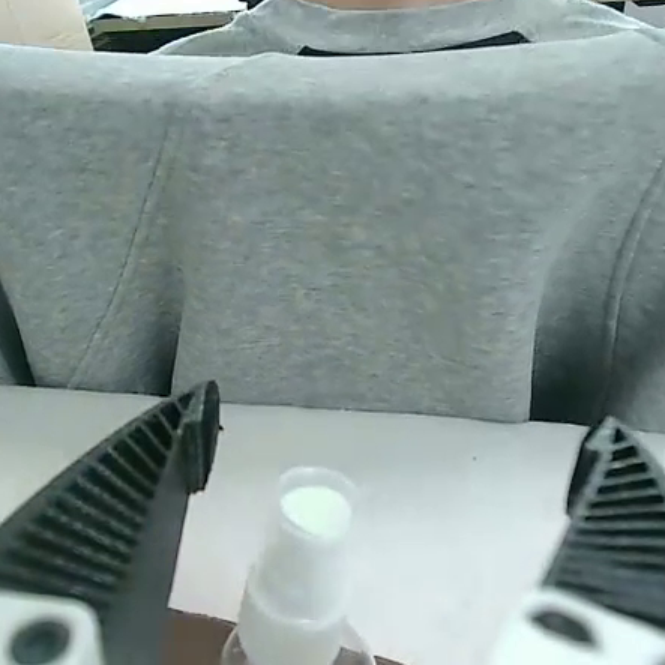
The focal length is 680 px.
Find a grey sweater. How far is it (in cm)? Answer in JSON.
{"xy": [285, 215], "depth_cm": 30.1}
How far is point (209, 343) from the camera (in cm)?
35.8
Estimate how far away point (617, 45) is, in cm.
25.4
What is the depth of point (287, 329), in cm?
33.9
